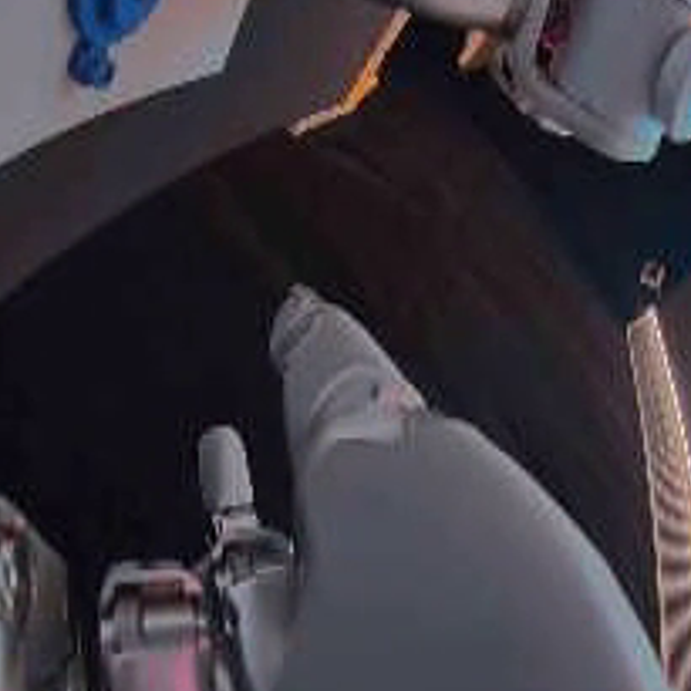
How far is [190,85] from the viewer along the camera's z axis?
0.361m

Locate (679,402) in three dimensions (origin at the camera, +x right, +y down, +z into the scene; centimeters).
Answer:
(158.6, 11.6, 184.0)

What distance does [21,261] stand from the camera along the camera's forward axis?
0.943 ft

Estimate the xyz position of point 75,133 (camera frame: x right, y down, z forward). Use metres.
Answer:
(-0.171, -0.121, 0.267)

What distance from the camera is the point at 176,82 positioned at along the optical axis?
1.100 ft

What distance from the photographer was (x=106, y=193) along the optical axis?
34.8cm

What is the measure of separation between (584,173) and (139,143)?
263.7cm

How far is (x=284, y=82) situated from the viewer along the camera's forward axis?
529 mm

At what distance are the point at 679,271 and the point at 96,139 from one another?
2.957m

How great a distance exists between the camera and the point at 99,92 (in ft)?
0.855

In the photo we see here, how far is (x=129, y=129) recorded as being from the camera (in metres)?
0.325

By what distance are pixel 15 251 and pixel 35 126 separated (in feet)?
0.276

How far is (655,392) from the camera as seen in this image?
2.001 metres

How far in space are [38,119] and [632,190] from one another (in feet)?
9.214

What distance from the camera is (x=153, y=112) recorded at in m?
0.339

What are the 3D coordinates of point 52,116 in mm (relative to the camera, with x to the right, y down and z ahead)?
(-168, -120, 235)

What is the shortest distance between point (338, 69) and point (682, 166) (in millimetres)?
2406
